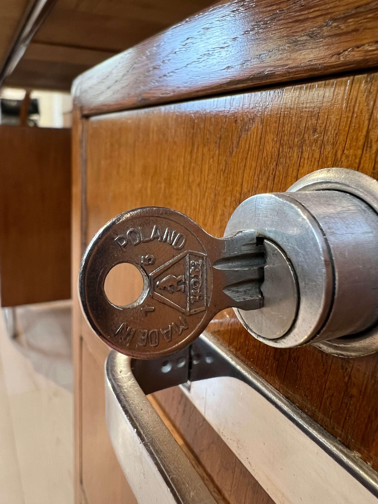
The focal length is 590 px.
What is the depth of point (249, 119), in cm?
11.0
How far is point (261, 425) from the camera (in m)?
0.112
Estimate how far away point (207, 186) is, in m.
0.125
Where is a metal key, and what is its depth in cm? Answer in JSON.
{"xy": [168, 280], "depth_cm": 8.8}
